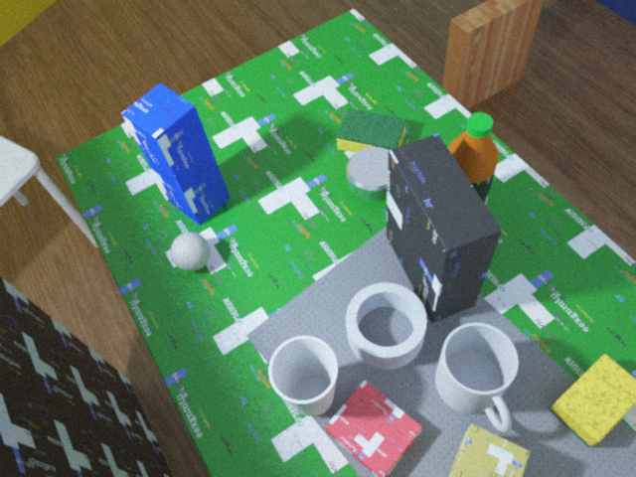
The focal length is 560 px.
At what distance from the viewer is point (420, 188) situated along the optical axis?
2.099ft

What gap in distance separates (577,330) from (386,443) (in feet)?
0.977

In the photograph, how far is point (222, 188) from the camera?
0.873 m

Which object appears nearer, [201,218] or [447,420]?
[447,420]

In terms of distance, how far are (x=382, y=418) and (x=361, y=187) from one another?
341mm

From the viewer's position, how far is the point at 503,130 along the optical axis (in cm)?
207.6

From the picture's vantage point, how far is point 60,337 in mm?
1284

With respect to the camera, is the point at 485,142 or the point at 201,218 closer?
the point at 485,142

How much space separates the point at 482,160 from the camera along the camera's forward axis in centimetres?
70.8

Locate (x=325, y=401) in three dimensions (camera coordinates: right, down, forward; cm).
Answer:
(0.9, 19.1, 66.0)

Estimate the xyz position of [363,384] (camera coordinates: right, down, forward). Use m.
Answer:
(0.056, 0.182, 0.704)

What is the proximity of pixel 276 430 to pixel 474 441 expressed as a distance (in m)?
0.242

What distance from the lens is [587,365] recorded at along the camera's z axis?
71.8 cm

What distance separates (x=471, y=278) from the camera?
2.246ft

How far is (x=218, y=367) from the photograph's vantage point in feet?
2.496

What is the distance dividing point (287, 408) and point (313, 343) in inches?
4.64

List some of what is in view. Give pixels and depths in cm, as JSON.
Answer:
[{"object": "box", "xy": [438, 227], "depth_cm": 61.2}, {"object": "can", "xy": [369, 173], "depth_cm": 86.1}, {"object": "sponge", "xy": [596, 400], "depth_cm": 66.0}]

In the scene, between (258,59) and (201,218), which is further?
(258,59)
